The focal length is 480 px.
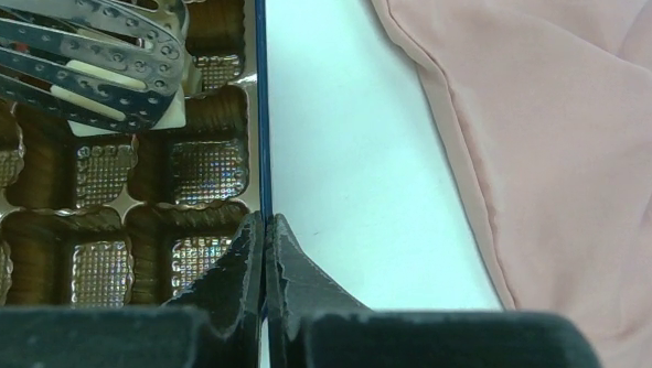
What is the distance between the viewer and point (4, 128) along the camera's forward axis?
0.185 meters

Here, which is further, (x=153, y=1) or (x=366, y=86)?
(x=366, y=86)

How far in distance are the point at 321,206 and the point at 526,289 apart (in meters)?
0.141

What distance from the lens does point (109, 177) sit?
0.197m

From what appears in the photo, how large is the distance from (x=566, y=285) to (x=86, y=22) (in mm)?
309

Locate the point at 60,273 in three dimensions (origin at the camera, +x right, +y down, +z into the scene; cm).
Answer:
(-11.0, 3.8, 18.7)

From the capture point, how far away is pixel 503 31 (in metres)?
0.345

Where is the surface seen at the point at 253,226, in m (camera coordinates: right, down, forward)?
(-0.020, 0.011, 0.127)

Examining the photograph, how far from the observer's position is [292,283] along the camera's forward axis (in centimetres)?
8.9

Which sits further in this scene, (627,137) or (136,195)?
(627,137)

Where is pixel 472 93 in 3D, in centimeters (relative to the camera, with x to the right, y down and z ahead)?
(9.7, -6.1, 33.2)

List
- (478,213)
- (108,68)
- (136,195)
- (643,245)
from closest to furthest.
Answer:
(108,68)
(136,195)
(478,213)
(643,245)

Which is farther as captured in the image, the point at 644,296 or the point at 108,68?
the point at 644,296

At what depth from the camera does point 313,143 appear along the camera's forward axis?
29.5 cm

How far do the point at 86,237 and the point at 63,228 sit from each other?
10mm

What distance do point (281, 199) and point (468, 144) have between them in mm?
128

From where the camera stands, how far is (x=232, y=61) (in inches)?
8.41

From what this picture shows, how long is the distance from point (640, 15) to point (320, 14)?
0.792 ft

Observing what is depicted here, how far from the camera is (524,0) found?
1.169ft

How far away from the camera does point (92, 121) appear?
0.485ft

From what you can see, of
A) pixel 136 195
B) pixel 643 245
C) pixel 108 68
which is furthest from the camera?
pixel 643 245

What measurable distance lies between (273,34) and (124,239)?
170 millimetres

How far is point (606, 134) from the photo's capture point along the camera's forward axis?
0.350 m
